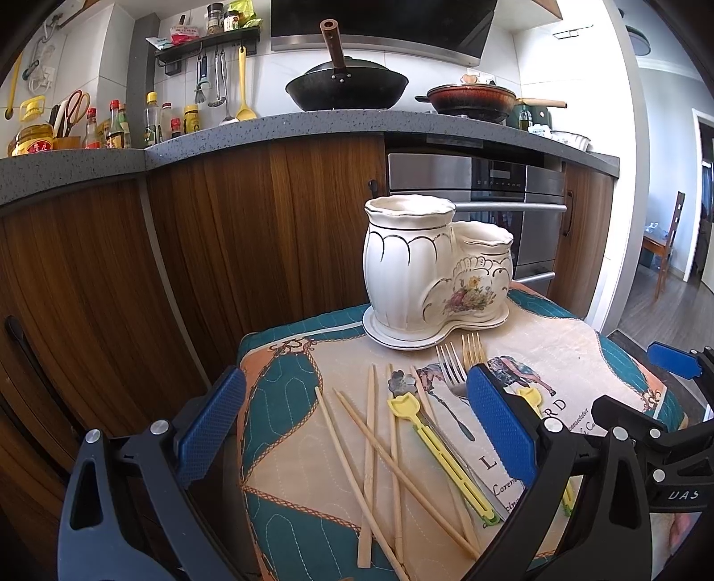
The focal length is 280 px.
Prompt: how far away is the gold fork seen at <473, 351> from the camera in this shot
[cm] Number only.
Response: 27.9

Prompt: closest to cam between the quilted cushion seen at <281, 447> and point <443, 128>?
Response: quilted cushion seen at <281, 447>

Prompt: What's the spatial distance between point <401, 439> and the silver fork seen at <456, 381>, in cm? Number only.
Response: 8.5

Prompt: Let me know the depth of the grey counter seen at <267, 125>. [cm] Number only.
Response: 37.9

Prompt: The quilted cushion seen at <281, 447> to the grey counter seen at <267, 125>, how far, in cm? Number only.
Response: 45.1

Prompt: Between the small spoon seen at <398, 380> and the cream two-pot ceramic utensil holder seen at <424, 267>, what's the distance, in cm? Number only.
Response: 10.5

